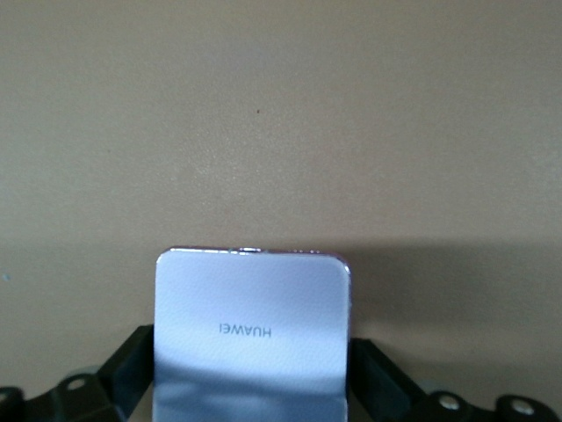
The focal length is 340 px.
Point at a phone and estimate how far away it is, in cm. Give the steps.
Location: (252, 321)
Edges: (155, 334), (349, 337)
Span in the image = √((349 - 155)² + (337 - 334)²) = 194 px
Actual span ≈ 7.3 cm
Depth = focal length × actual span / span in the image = 340 × 7.3 / 194 = 12.8 cm
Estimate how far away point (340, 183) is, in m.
0.14
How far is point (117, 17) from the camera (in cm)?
15.7
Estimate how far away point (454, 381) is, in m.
0.13
